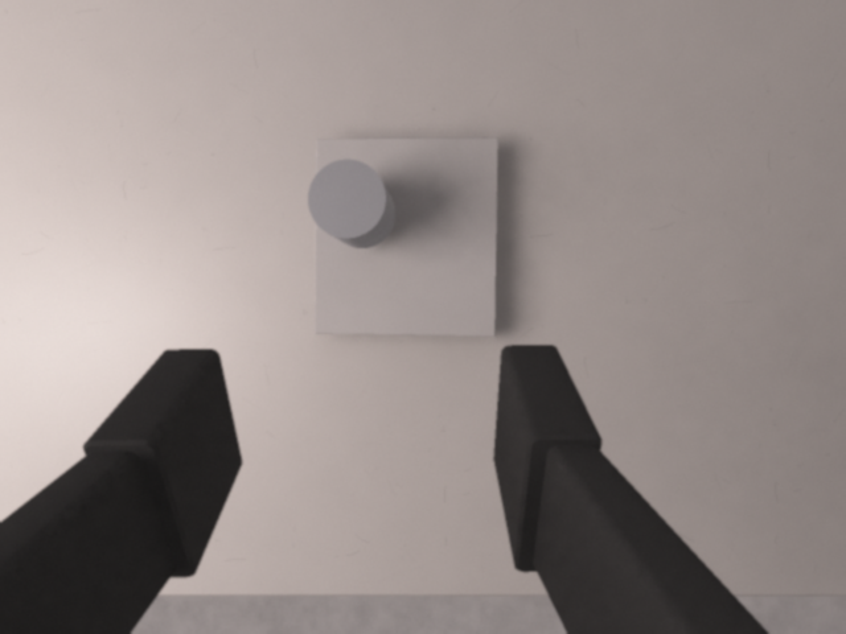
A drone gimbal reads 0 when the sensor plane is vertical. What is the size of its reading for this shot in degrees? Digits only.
87
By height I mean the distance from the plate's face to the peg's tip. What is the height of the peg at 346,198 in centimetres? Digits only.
3.8
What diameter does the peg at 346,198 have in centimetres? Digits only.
3.4
